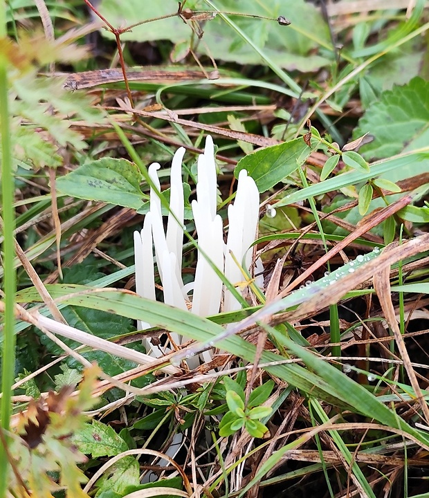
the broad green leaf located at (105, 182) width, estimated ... 1.6 cm
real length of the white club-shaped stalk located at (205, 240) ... 6.6 cm
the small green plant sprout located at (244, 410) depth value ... 21.0 cm
